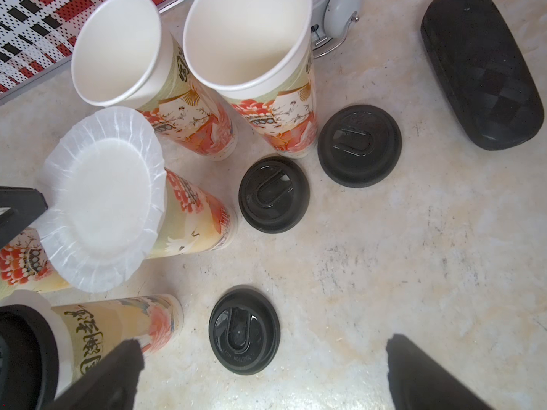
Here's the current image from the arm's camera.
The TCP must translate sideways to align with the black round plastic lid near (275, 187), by 0.015 metres right.
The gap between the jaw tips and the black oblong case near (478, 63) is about 0.310 metres.
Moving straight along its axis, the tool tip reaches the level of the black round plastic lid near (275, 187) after 0.227 metres.
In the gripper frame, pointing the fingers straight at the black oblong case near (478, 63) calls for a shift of 0.202 metres right and 0.099 metres up.
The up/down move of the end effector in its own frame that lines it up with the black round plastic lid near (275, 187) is 0.022 metres down.
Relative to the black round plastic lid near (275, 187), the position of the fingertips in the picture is lower.
